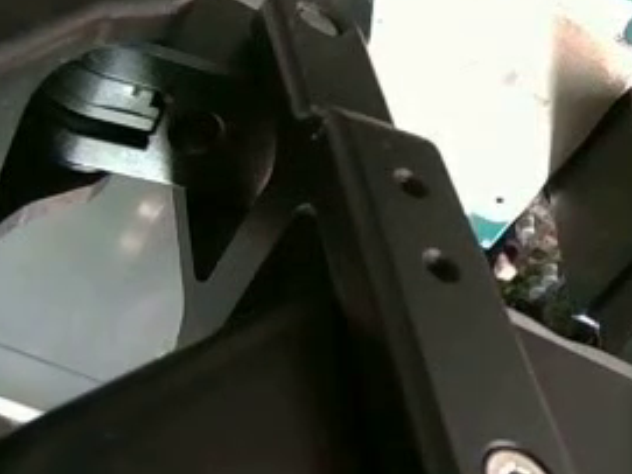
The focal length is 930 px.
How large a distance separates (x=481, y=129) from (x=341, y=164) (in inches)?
2.69

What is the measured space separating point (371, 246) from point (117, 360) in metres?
0.243

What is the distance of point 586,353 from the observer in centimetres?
9.9

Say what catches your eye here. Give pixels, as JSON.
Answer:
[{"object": "chip", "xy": [504, 54]}]

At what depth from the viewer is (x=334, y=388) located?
80mm

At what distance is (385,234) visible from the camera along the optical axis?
3.35 inches

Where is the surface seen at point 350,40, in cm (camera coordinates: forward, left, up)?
(12.1, -0.5, 2.5)

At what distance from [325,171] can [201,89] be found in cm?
2.9

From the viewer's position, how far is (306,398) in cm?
7.8

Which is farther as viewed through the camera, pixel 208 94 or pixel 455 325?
pixel 208 94

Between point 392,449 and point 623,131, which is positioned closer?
point 392,449

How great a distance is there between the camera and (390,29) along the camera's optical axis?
0.483ft

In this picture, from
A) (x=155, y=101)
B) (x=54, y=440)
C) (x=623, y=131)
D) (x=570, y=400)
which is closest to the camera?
(x=54, y=440)

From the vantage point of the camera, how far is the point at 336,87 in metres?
0.110

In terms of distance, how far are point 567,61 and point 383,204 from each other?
78 millimetres

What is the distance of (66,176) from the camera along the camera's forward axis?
12.1 cm

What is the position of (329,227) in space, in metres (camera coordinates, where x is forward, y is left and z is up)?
(0.091, -0.002, 0.001)

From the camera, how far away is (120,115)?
117 mm
